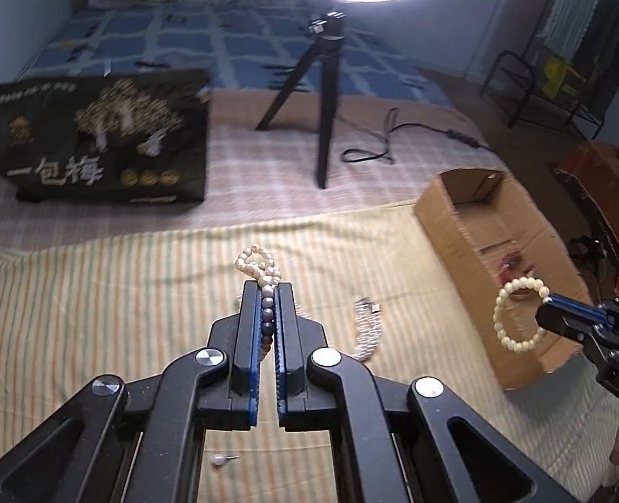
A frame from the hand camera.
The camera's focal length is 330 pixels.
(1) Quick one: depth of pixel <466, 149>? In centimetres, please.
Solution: 55.3 cm
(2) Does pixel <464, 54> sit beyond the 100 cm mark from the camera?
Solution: Yes
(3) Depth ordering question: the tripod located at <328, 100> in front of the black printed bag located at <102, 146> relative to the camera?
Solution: No
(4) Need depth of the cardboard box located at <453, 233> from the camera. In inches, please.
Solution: 13.1 in
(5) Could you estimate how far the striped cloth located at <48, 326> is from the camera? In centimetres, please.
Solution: 21.2 cm
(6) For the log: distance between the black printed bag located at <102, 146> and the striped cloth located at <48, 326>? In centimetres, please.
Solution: 17.0 cm
